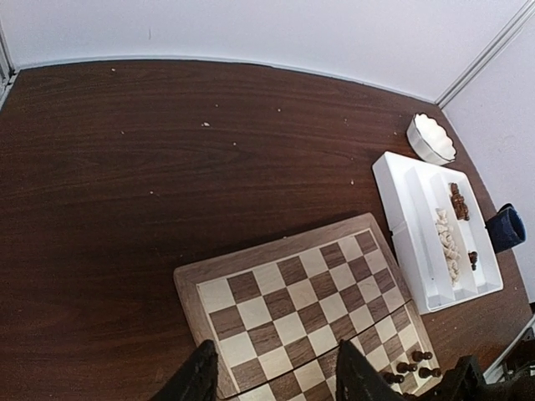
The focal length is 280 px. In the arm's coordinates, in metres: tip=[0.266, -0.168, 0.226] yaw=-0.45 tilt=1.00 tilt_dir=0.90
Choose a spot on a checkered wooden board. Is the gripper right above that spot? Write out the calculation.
Checkered wooden board: at (279, 312)
Going straight down, the gripper lands at: (211, 354)
Error right in the image ≈ 0.068 m
Error up in the image ≈ 0.050 m
Image right, in the arm's axes = (cos(yaw), sin(yaw)) = (cos(-0.45), sin(-0.45)) = (0.900, -0.435)
Image up, in the arm's axes = (-sin(yaw), cos(yaw)) = (0.435, 0.900)
Move = error right · image right + error up · image up = 0.068 · (0.900, -0.435) + 0.050 · (0.435, 0.900) = (0.083, 0.015) m
Target = tip + move = (0.266, -0.168) + (0.083, 0.015) = (0.349, -0.153) m
Length of the move = √(0.083² + 0.015²) = 0.084 m
Lined up (within 0.02 m)? 0.084 ≥ 0.02, so no
